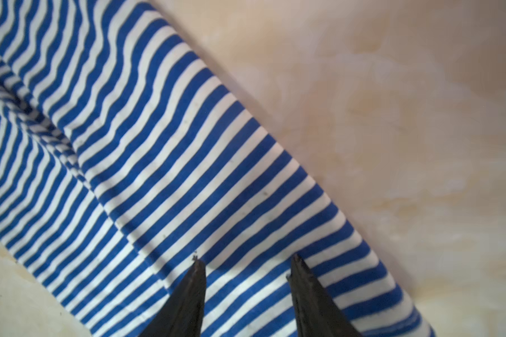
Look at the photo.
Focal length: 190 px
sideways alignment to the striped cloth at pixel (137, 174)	left by 61 mm
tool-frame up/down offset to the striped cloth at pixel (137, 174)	up by 37 mm
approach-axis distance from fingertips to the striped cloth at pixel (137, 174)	26 mm
